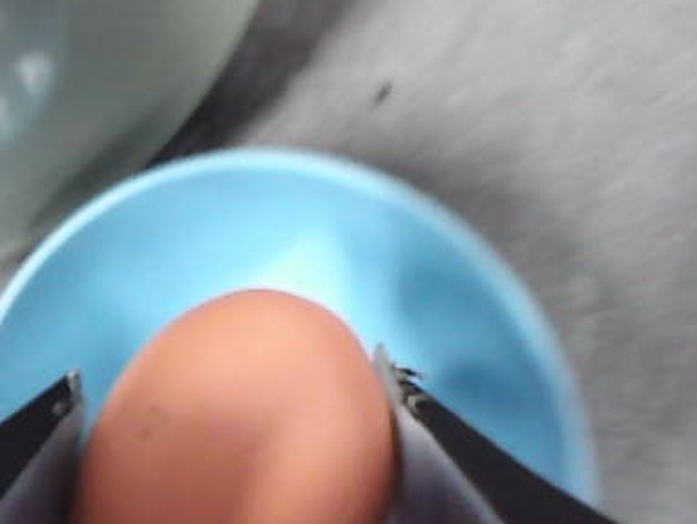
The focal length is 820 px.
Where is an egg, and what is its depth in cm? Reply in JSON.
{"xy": [238, 473], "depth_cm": 9.7}
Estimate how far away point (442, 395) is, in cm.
17.8
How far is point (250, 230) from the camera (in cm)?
18.6
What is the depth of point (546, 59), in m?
0.21
